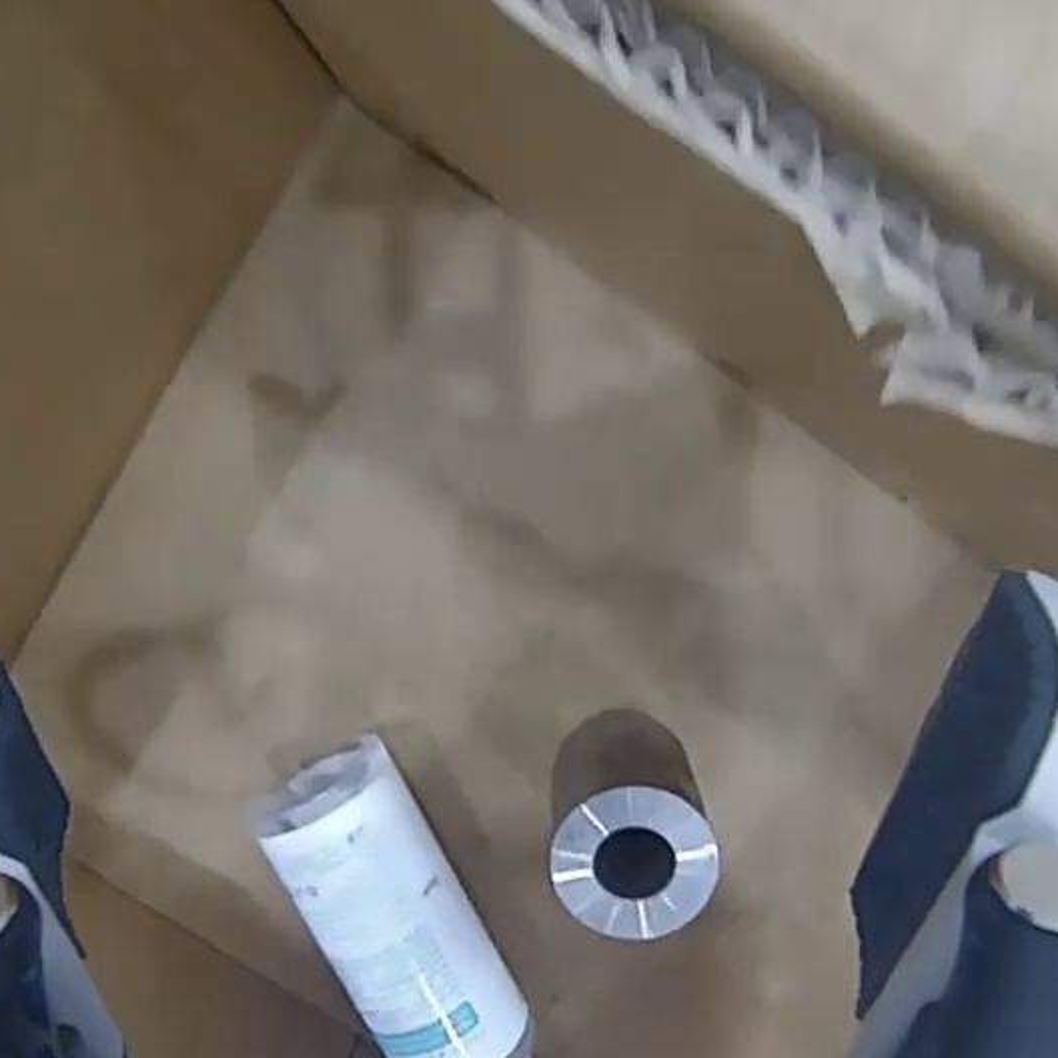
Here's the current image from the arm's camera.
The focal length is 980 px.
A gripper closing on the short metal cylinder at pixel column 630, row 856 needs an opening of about 36mm.
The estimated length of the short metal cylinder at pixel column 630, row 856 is 57mm.
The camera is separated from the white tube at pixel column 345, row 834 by 238mm.
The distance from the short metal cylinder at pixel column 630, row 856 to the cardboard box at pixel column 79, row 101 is 192mm.
